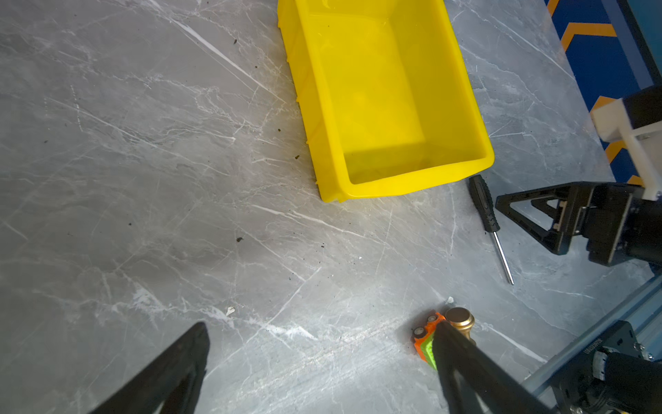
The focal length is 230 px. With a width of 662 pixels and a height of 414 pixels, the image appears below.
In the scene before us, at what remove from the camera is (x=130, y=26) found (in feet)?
0.73

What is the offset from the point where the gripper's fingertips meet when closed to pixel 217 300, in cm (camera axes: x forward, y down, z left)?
(10.9, 3.0, 9.7)

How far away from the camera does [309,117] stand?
23.6 cm

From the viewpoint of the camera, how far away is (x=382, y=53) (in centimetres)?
31.0

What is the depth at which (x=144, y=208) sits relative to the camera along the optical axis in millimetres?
200

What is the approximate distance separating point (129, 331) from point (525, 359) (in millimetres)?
437

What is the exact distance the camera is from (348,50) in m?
0.29

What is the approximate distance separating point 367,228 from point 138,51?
0.920 ft

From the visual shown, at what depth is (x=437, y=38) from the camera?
27.4 centimetres

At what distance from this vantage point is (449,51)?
10.29 inches

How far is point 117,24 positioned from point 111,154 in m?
0.12

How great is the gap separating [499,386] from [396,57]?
34.8cm

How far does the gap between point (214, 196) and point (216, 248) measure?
4.6cm

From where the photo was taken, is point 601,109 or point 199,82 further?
point 601,109

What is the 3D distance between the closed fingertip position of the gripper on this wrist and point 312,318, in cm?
14.2

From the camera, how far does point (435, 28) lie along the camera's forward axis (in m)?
0.28

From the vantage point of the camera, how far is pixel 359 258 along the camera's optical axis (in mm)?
252

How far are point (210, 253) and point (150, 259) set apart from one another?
46 mm

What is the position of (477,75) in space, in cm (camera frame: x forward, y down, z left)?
(36.7, -19.1, -24.0)

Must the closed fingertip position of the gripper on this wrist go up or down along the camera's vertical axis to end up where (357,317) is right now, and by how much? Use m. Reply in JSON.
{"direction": "down", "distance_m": 0.060}

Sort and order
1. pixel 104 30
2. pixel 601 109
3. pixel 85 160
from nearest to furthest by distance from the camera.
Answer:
pixel 85 160
pixel 104 30
pixel 601 109

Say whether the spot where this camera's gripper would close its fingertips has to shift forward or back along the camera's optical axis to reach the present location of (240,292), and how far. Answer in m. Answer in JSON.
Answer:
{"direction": "forward", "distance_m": 0.116}

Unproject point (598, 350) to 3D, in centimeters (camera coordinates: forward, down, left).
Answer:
(32.9, 19.6, -38.6)

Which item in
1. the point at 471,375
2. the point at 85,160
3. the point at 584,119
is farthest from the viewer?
the point at 584,119

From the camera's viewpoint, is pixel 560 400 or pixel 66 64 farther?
pixel 560 400

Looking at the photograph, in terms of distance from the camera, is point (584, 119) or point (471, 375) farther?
point (584, 119)

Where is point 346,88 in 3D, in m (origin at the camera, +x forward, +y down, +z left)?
(0.281, -0.130, -0.024)
